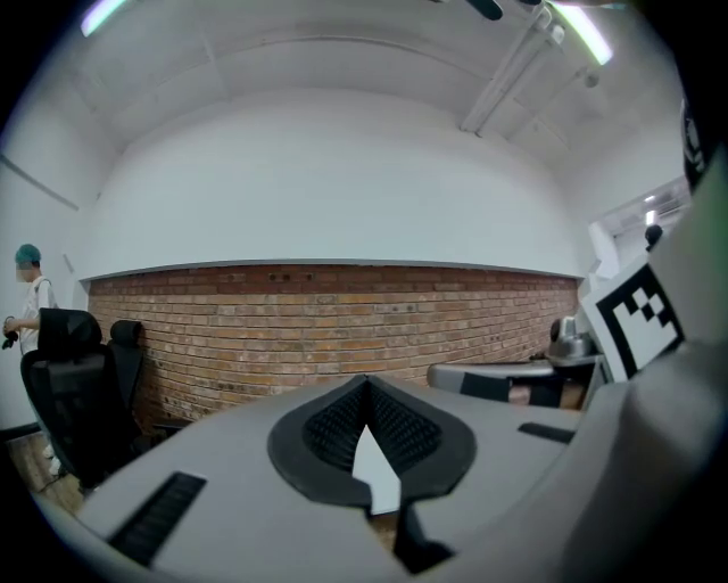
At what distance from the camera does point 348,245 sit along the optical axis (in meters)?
0.767

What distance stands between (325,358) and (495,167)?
1929 millimetres

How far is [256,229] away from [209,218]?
1.024 feet

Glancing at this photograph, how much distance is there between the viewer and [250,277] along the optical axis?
2.666ft

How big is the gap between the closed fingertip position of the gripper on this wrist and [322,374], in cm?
80.7

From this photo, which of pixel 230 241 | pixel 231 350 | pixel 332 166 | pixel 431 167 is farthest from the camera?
pixel 431 167

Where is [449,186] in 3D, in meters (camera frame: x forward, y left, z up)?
(0.920, -0.540, 0.665)

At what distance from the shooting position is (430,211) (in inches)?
34.04

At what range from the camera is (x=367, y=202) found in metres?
0.810

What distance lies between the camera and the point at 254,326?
0.781 metres

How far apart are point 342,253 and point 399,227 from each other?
318 mm

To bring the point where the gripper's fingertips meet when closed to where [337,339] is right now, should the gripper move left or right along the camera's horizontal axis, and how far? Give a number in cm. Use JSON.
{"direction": "left", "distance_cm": 14.3}

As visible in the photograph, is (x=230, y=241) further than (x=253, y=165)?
No

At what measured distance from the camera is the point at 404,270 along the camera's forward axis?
3.107 ft

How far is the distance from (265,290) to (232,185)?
628 mm

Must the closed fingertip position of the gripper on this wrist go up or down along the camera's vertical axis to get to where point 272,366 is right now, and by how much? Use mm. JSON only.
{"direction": "down", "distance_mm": 323}

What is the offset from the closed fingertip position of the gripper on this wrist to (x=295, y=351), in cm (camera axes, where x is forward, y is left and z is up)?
(68.5, 35.1, -24.5)

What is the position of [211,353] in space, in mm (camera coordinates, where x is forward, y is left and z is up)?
(717, 828, -337)

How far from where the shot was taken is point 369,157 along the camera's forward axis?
85.4 cm

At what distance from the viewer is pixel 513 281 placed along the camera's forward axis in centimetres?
109.6

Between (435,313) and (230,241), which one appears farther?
(435,313)

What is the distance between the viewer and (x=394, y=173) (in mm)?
863

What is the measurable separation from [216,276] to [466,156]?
1.896m

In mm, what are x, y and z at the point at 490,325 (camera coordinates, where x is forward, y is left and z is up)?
(999, -856, -228)

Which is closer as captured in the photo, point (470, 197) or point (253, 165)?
point (253, 165)

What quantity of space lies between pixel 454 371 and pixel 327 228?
0.779 meters

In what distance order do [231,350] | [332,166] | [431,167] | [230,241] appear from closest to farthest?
[230,241]
[231,350]
[332,166]
[431,167]
